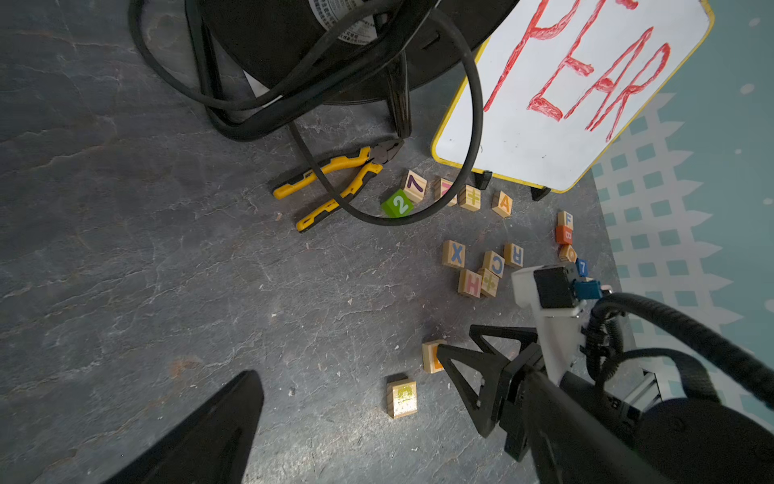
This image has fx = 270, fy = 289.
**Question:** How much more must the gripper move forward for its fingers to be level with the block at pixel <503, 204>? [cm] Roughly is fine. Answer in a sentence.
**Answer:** That'd be 35 centimeters.

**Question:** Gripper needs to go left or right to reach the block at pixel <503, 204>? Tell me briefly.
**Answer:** Right, as far as I can tell.

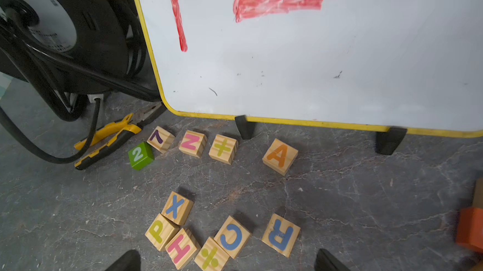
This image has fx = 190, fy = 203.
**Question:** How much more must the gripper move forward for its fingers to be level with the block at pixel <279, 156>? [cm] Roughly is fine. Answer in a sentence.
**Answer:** That'd be 13 centimeters.

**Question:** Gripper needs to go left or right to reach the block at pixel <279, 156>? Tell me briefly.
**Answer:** Right, as far as I can tell.

